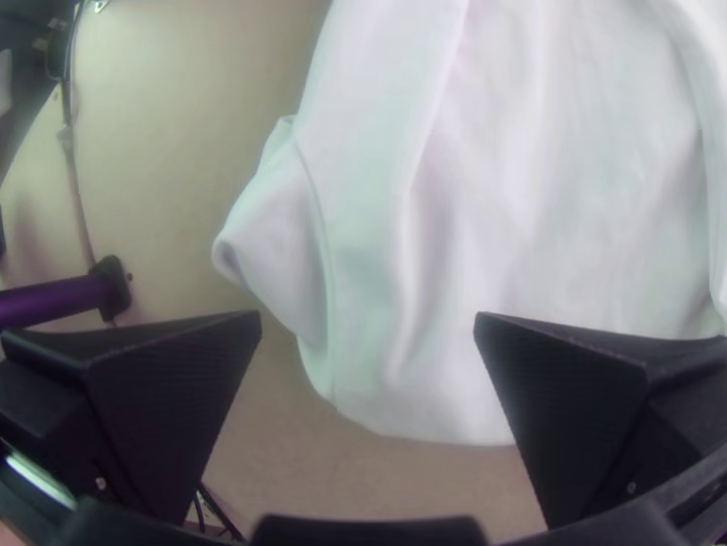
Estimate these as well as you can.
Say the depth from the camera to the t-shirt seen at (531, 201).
About 15.4 cm.
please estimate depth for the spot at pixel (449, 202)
About 14.0 cm.
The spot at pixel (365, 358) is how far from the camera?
About 15.0 cm.
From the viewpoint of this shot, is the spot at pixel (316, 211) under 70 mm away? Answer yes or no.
No.
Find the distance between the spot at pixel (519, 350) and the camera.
About 8.2 cm.
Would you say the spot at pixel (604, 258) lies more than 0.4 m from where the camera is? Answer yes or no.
No.
